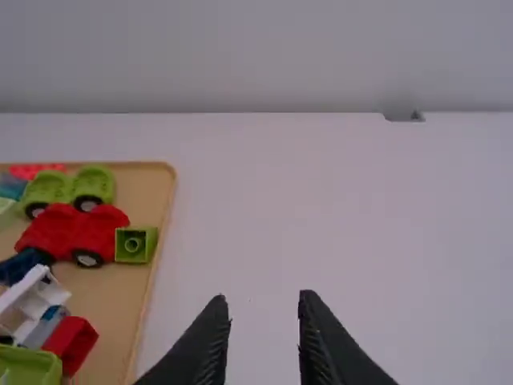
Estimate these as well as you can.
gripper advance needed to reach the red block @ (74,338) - 8.9 centimeters
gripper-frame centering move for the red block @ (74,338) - Left 14.0 centimeters and down 12.3 centimeters
